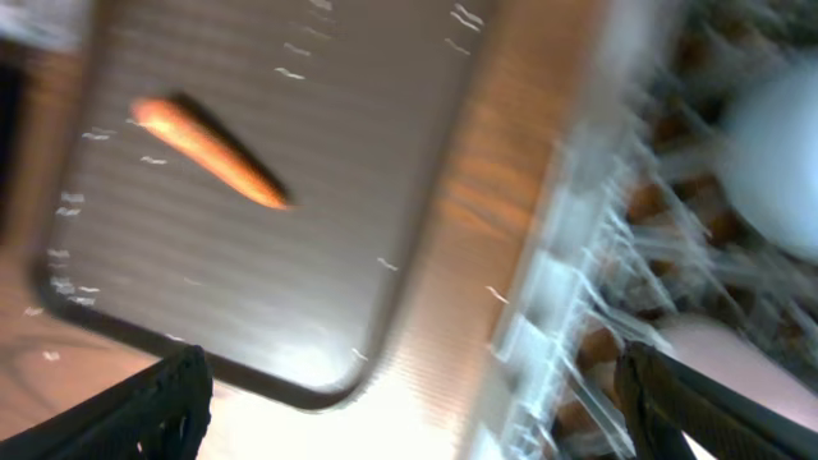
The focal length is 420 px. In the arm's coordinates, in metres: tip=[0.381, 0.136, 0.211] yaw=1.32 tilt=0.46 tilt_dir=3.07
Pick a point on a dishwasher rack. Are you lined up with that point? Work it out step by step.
Dishwasher rack: at (615, 261)
Where the gripper would land: (431, 280)
Error right in the image ≈ 0.129 m
Error up in the image ≈ 0.017 m
Image right, in the arm's axes = (cos(yaw), sin(yaw)) = (cos(1.32), sin(1.32)) = (0.248, 0.969)
Image up, in the arm's axes = (-sin(yaw), cos(yaw)) = (-0.969, 0.248)
Move = error right × image right + error up × image up = 0.129 × (0.248, 0.969) + 0.017 × (-0.969, 0.248) = (0.016, 0.129) m
Target = tip + move = (0.381, 0.136) + (0.016, 0.129) = (0.397, 0.265) m
Length of the move = √(0.016² + 0.129²) = 0.130 m
Lined up (within 0.02 m)? 0.130 ≥ 0.02, so no
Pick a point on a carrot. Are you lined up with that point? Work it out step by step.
Carrot: at (162, 116)
Where the gripper would land: (431, 280)
Error right in the image ≈ -0.207 m
Error up in the image ≈ 0.123 m
Image right, in the arm's axes = (cos(yaw), sin(yaw)) = (cos(1.32), sin(1.32)) = (0.248, 0.969)
Image up, in the arm's axes = (-sin(yaw), cos(yaw)) = (-0.969, 0.248)
Move = error right × image right + error up × image up = -0.207 × (0.248, 0.969) + 0.123 × (-0.969, 0.248) = (-0.171, -0.170) m
Target = tip + move = (0.381, 0.136) + (-0.171, -0.170) = (0.210, -0.034) m
Length of the move = √((-0.171)² + (-0.170)²) = 0.241 m
Lined up (within 0.02 m)? 0.241 ≥ 0.02, so no
